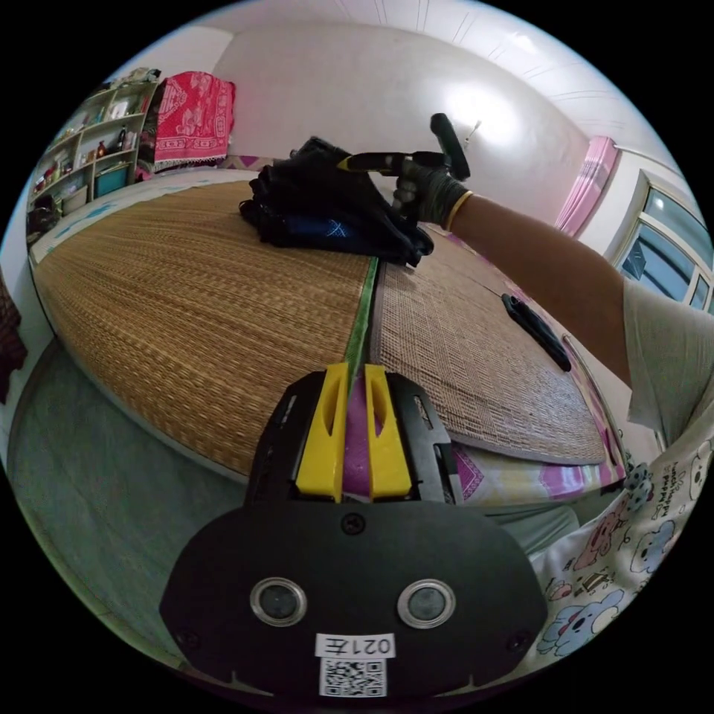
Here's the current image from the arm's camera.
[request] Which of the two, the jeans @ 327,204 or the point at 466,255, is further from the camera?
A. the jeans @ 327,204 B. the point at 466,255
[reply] B.
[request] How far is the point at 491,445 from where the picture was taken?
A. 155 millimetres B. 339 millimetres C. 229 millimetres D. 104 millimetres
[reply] C.
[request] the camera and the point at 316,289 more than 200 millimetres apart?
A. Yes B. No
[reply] A.
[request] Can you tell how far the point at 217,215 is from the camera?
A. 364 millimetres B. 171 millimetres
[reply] A.
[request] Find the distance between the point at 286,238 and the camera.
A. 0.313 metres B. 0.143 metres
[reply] A.
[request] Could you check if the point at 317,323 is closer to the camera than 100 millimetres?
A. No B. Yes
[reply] A.
